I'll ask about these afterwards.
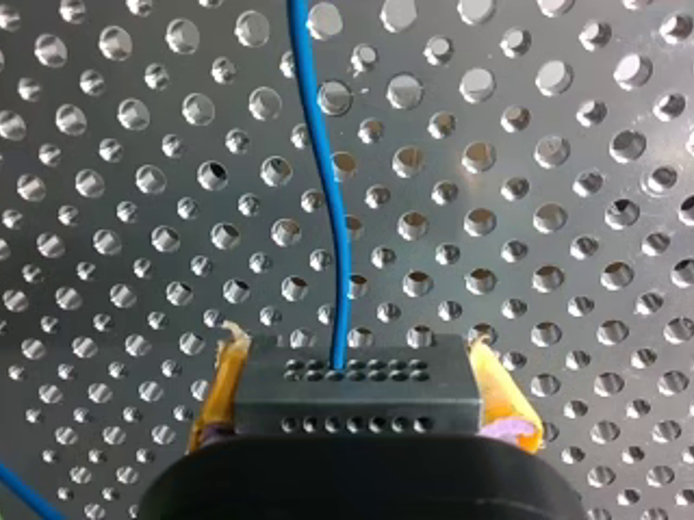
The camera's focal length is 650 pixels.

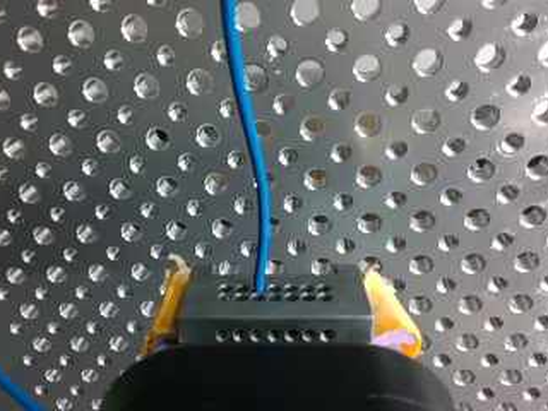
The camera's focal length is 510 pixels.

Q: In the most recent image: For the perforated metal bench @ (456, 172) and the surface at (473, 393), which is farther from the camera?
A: Looks like the surface at (473, 393).
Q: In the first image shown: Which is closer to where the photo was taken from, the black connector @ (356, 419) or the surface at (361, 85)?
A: It looks like the black connector @ (356, 419) is nearer.
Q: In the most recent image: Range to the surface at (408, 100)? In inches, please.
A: About 7.2 inches from the camera.
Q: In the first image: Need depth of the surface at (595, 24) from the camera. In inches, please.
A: Roughly 6.9 inches.
